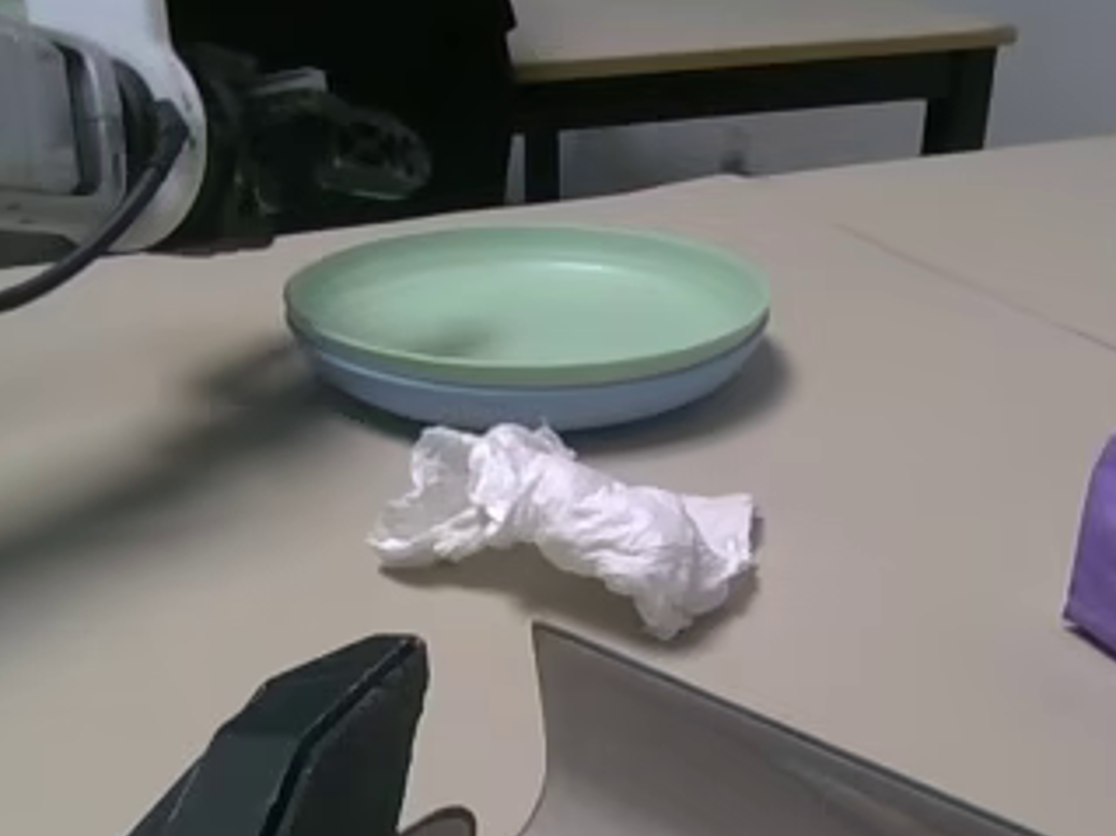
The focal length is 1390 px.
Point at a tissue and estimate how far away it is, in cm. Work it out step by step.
Position in the image: (491, 487)
Edge pixels: (411, 482), (742, 569)
Size in pixels = √((742 − 411)² + (569 − 482)²) = 342 px
Real size ≈ 9.9 cm
Depth = focal length × real size / size in pixels = 1390 × 9.9 / 342 = 40.2 cm
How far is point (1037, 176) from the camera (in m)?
0.874
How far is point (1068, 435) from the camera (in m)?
0.517
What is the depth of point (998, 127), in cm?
190.8
